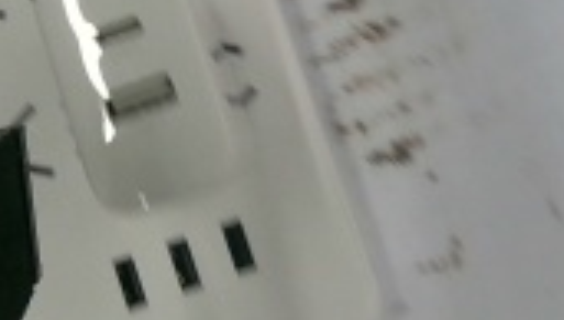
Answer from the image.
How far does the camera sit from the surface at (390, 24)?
Along the camera's viewing axis, the surface at (390, 24) is 8.2 inches out.
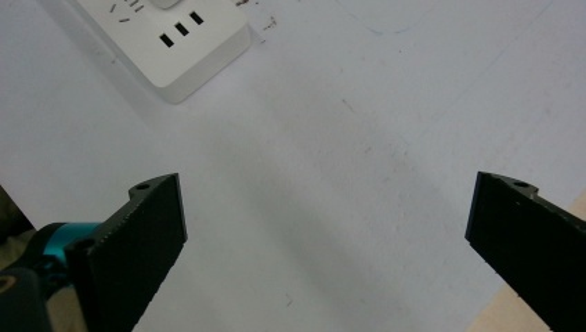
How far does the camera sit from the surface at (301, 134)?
Along the camera's viewing axis, the surface at (301, 134) is 9.3 inches out.
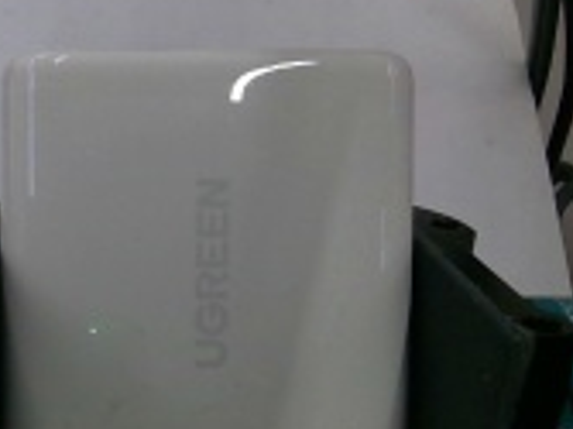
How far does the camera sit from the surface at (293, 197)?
Along the camera's viewing axis, the surface at (293, 197) is 3.0 inches out.
